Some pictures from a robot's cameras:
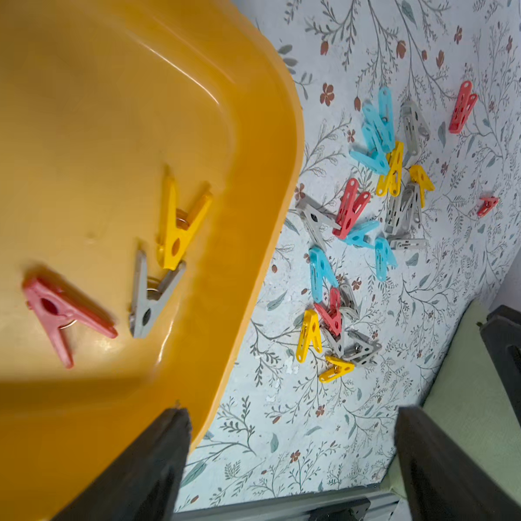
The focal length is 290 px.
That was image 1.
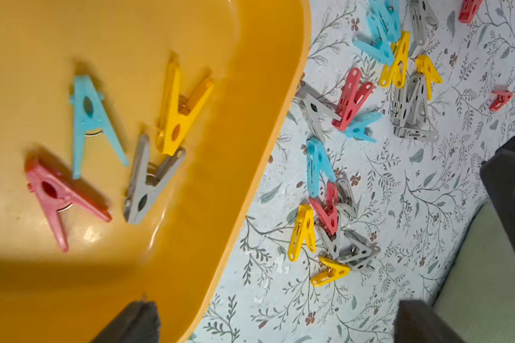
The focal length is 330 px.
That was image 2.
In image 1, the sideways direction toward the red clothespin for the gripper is right.
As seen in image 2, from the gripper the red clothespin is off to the left.
